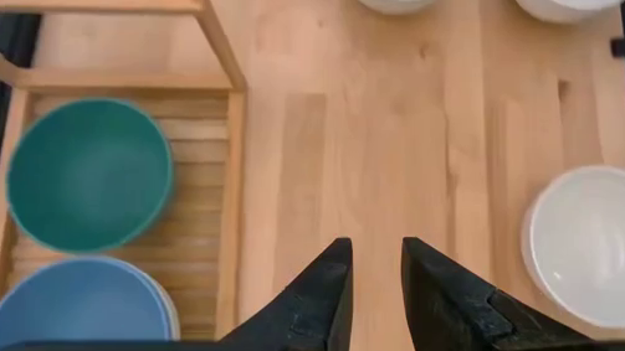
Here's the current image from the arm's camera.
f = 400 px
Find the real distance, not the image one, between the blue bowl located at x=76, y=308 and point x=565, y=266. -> 491 mm.
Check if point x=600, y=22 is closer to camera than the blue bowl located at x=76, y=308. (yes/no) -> No.
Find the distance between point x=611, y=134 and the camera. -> 452 mm.
